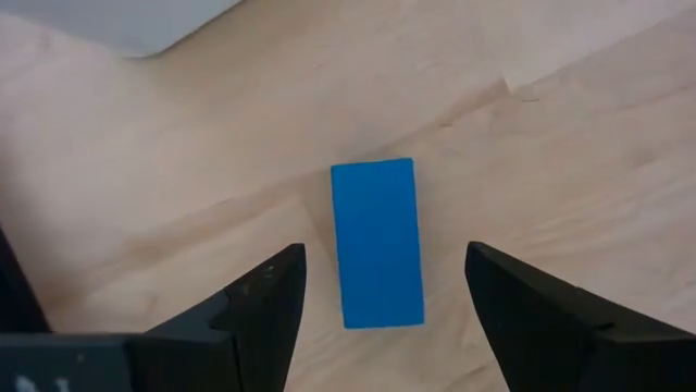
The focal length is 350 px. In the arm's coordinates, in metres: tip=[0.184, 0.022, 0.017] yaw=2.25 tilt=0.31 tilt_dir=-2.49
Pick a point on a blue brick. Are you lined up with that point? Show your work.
Blue brick: pixel (375, 242)
Where the gripper would land: (380, 253)
Error right in the picture ≈ -0.001 m
Error up in the picture ≈ 0.003 m
Picture right, in the arm's axes = (cos(yaw), sin(yaw)) = (cos(2.25), sin(2.25)) = (-0.628, 0.778)
Picture up, in the arm's axes = (-sin(yaw), cos(yaw)) = (-0.778, -0.628)
Move = error right × picture right + error up × picture up = -0.001 × (-0.628, 0.778) + 0.003 × (-0.778, -0.628) = (-0.002, -0.003) m
Goal = tip + move = (0.184, 0.022) + (-0.002, -0.003) = (0.182, 0.019) m
Distance to move = √((-0.002)² + (-0.003)²) = 0.004 m
Lined up (within 0.02 m)? 0.004 < 0.02, so yes
